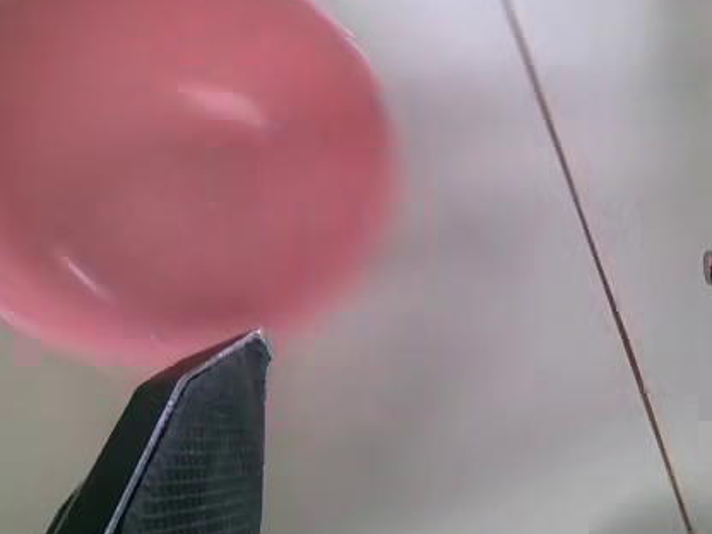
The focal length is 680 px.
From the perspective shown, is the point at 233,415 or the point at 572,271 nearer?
the point at 233,415

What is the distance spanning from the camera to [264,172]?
8.95 inches

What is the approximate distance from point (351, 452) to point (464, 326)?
0.200 ft

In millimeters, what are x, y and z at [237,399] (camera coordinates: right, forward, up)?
(-16, 94, -18)

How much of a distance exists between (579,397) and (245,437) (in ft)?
0.61

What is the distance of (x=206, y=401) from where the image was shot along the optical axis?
8.5cm

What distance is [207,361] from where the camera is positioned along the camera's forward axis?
0.287 feet

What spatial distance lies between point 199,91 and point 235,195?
3.5 cm

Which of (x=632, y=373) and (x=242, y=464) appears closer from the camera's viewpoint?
(x=242, y=464)

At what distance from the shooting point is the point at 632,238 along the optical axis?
0.906ft

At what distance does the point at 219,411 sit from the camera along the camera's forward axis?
0.09m

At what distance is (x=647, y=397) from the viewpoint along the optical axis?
25.7 centimetres

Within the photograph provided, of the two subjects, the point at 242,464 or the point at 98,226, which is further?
the point at 98,226

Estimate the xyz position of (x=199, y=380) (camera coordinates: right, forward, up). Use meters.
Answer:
(-0.019, 0.084, -0.014)

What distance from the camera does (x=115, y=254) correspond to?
205mm

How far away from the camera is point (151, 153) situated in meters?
0.22

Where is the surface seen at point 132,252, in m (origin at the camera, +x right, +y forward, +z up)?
(-0.066, 0.208, 0.004)

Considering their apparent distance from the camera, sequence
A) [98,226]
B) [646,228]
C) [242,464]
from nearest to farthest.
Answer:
[242,464] < [98,226] < [646,228]

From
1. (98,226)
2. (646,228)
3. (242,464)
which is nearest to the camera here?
(242,464)

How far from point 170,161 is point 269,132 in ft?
0.11

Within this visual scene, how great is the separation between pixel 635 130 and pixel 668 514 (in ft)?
0.53

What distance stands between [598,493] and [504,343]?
0.214ft

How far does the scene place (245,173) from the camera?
22.6cm
